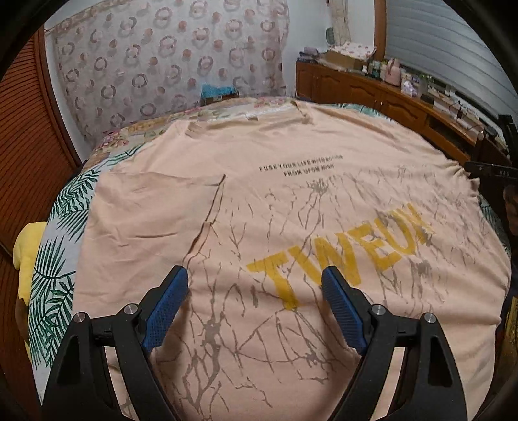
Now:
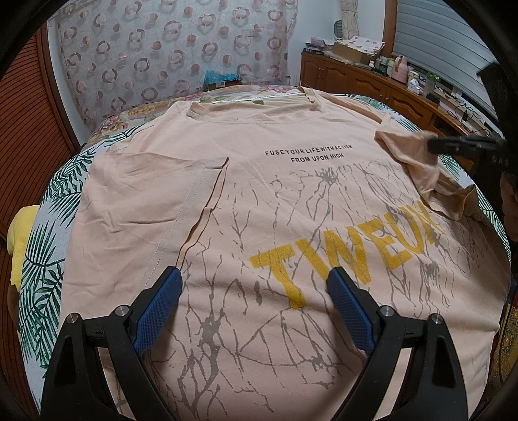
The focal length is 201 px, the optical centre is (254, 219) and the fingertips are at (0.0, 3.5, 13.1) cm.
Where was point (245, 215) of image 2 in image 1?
[241, 227]
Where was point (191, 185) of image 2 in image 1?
[192, 201]
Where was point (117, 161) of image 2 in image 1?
[122, 180]
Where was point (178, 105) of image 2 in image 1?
[177, 124]
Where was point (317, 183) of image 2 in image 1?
[308, 194]
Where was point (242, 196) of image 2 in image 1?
[238, 209]
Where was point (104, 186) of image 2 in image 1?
[110, 203]
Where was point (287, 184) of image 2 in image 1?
[280, 197]
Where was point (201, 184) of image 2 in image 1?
[200, 200]
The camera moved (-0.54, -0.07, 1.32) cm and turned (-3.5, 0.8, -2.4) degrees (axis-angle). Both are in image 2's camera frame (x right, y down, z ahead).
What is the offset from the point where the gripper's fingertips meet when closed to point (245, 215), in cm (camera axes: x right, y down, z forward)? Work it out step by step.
In image 1: (241, 227)
Lens distortion: small
With the camera's turn undone = (241, 227) rotated by (3.5, -0.8, 2.4) degrees = (238, 214)
Disparity in x = 238 - 245 = -7 px, too small to triangulate
Depth by eye: about 14.1 cm
Right of the camera = (x - centre x) * depth / focal length = (245 - 254) * 14.1 / 201 = -0.6 cm
Down from the camera = (y - centre y) * depth / focal length = (215 - 219) * 14.1 / 201 = -0.3 cm
Offset = (right, down, depth) - fingertips = (-0.6, -0.3, 14.1) - (0.0, 3.5, 13.1) = (-0.6, -3.8, 1.0) cm
Would the fingertips close on that exact spot? no
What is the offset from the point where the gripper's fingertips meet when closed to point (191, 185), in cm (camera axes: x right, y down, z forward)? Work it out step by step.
In image 1: (192, 201)
Lens distortion: small
With the camera's turn undone = (192, 201) rotated by (3.5, -0.8, 2.4) degrees = (189, 186)
Disparity in x = 189 - 191 = -2 px, too small to triangulate
Depth by eye: about 15.9 cm
Right of the camera: about -5.2 cm
Down from the camera: about -2.8 cm
Offset = (right, down, depth) - fingertips = (-5.2, -2.8, 15.9) - (0.0, 3.5, 13.1) = (-5.2, -6.3, 2.8) cm
Would the fingertips close on that exact spot? no
